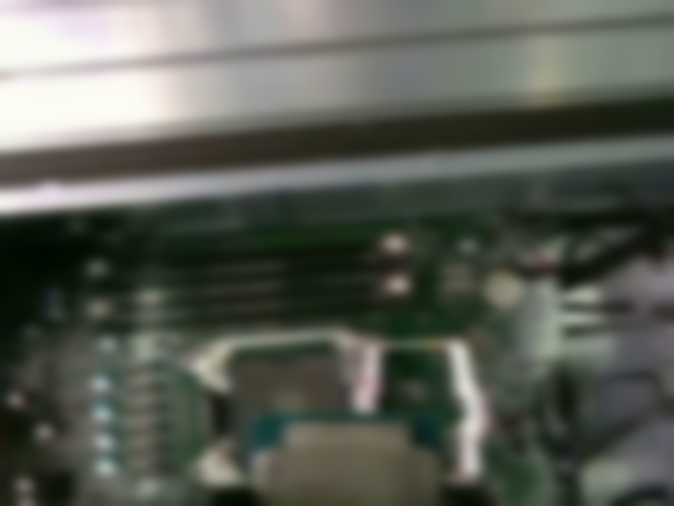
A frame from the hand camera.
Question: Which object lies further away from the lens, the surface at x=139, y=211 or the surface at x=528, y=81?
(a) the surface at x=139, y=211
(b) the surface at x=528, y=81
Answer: (b) the surface at x=528, y=81

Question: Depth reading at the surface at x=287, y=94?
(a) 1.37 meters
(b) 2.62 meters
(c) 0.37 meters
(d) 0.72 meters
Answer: (c) 0.37 meters

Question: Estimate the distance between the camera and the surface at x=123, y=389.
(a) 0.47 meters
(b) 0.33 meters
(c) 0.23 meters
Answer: (b) 0.33 meters

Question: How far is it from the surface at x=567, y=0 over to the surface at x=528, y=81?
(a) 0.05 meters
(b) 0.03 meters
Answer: (a) 0.05 meters

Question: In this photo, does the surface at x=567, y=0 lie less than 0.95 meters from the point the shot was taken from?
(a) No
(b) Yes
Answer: (b) Yes

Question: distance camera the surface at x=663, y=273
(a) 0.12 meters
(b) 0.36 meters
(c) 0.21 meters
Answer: (b) 0.36 meters

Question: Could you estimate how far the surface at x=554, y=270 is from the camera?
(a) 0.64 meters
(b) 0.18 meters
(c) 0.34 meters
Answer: (c) 0.34 meters

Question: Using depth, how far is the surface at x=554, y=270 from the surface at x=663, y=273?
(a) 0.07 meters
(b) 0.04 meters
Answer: (a) 0.07 meters

